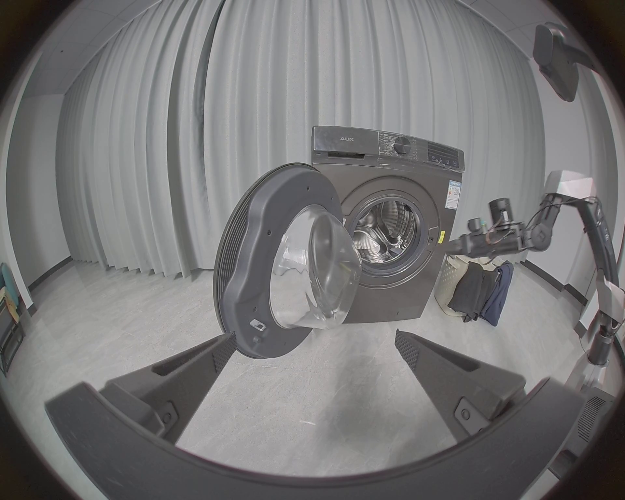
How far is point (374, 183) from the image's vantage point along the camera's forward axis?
52.3 cm

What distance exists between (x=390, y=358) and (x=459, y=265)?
58.5cm

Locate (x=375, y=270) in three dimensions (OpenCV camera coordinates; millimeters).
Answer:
(254, 83, 645)

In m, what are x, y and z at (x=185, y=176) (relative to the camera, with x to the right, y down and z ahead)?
(-0.842, -0.488, 0.912)

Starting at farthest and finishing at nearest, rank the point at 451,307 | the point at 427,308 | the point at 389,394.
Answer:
1. the point at 427,308
2. the point at 451,307
3. the point at 389,394

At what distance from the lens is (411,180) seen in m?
0.51

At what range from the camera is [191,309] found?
824 mm

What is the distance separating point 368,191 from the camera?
0.53 m

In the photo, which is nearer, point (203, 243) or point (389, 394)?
point (389, 394)

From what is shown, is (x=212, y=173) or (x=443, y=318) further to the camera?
(x=212, y=173)

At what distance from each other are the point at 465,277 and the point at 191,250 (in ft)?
5.63

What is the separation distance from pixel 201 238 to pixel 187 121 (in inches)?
31.88

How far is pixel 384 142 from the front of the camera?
465mm

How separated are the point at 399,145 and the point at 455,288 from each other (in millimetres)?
765

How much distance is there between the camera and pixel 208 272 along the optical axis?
120.6cm

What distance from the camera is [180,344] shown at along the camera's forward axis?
600 mm

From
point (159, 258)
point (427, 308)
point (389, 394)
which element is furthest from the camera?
point (159, 258)

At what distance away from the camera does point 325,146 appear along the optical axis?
0.47 meters

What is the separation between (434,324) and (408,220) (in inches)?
23.39

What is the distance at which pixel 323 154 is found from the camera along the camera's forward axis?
0.49 metres

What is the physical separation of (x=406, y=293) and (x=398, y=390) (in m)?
0.41

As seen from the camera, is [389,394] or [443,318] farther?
[443,318]

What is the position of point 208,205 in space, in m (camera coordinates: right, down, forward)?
(-0.708, -0.301, 1.026)
